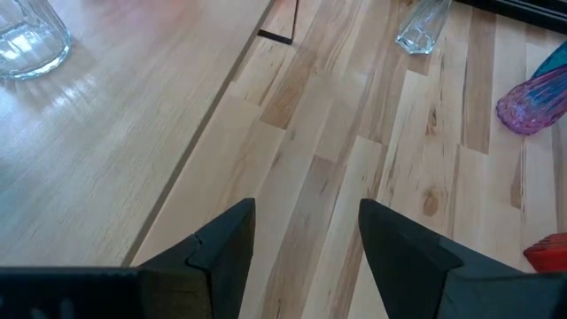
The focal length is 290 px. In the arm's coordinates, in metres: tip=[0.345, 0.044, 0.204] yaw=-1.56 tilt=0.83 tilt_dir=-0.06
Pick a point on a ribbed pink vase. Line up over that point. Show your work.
Ribbed pink vase: pixel (530, 109)
Going straight down, the gripper lands at: (280, 275)
Error right in the image ≈ 0.333 m
Error up in the image ≈ 0.204 m
Image right, in the arm's axes = (cos(yaw), sin(yaw)) = (cos(-1.56), sin(-1.56)) = (0.011, -1.000)
Image up, in the arm's axes = (-sin(yaw), cos(yaw)) = (1.000, 0.011)
Move = error right × image right + error up × image up = 0.333 × (0.011, -1.000) + 0.204 × (1.000, 0.011) = (0.208, -0.331) m
Goal = tip + move = (0.345, 0.044) + (0.208, -0.331) = (0.553, -0.287) m
Distance to move = √(0.208² + (-0.331)²) = 0.391 m
Already lined up (within 0.02 m)? 0.391 ≥ 0.02, so no
